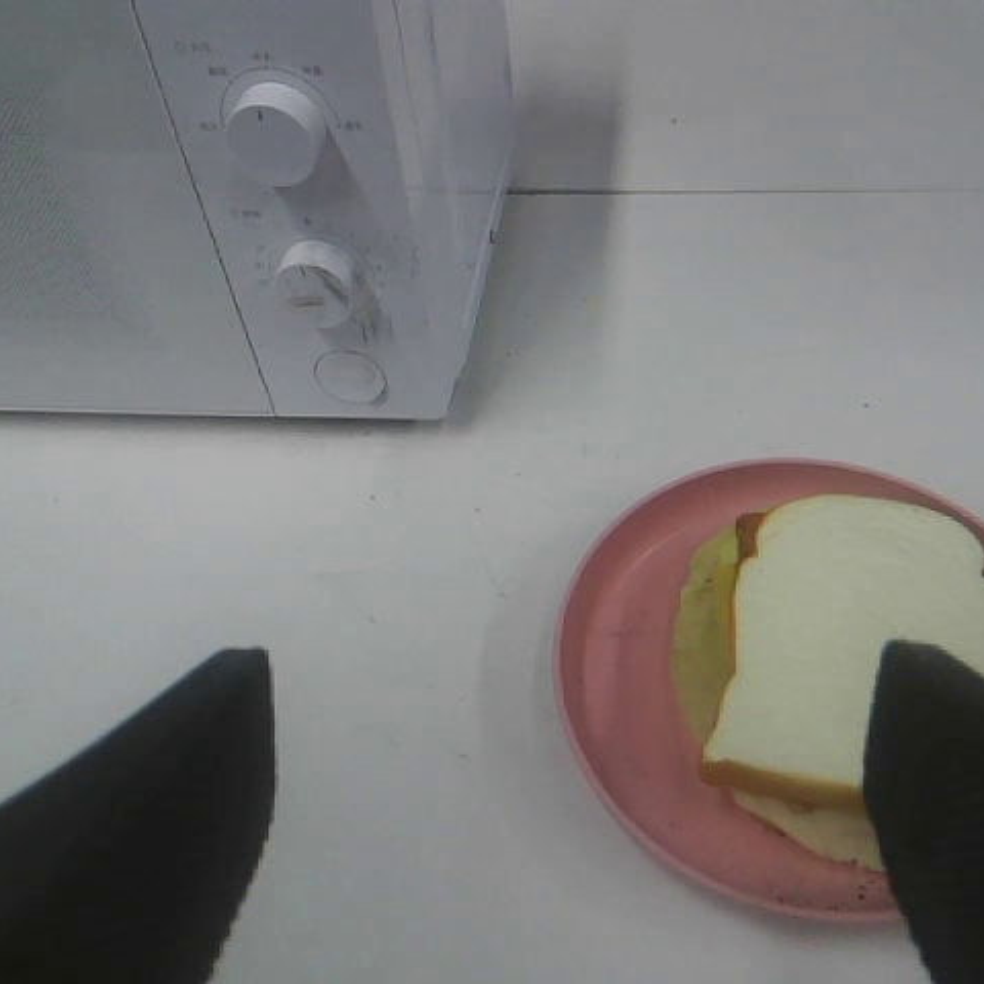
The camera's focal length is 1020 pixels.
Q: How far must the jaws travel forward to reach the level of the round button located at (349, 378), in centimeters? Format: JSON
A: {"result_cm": 39.9}
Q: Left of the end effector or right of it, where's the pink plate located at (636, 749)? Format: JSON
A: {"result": "right"}
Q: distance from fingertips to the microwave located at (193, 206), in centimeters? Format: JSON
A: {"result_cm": 39.6}
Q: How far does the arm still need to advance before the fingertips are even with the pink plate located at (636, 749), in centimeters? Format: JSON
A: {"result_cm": 24.5}
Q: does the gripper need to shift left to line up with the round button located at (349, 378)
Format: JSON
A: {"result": true}
